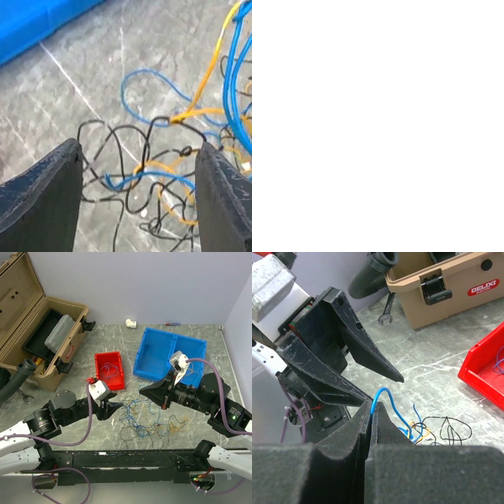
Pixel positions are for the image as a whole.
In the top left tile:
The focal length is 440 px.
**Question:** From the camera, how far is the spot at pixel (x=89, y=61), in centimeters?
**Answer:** The spot at pixel (x=89, y=61) appears at a camera distance of 47.5 cm.

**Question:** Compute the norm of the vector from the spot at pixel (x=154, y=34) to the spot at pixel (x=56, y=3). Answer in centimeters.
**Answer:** A string stretched from the spot at pixel (x=154, y=34) to the spot at pixel (x=56, y=3) would measure 11.5 cm.

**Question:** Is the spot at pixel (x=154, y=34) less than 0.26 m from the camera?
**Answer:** no

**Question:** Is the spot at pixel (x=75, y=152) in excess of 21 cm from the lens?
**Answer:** no

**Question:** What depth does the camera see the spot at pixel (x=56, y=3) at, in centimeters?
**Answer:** The range from the camera to the spot at pixel (x=56, y=3) is 44.4 cm.

